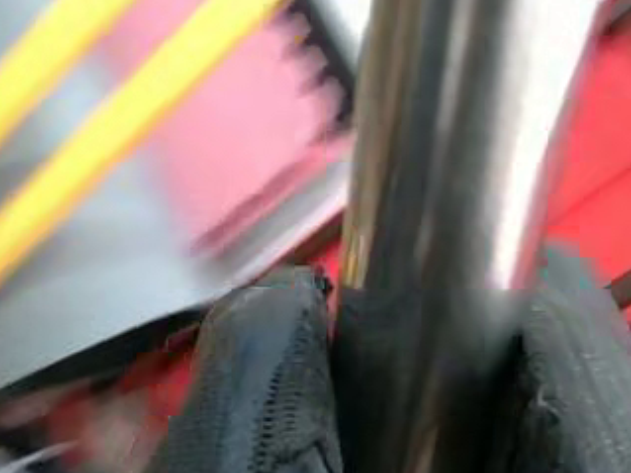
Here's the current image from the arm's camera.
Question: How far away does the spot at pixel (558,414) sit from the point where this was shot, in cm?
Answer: approximately 6.7 centimeters

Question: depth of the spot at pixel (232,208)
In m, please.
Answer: approximately 0.892 meters

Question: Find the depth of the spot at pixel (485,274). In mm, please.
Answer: approximately 69 millimeters

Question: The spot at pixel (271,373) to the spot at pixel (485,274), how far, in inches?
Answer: approximately 0.9 inches

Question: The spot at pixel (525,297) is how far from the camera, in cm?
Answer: approximately 7.3 centimeters

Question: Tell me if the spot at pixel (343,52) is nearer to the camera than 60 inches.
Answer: yes

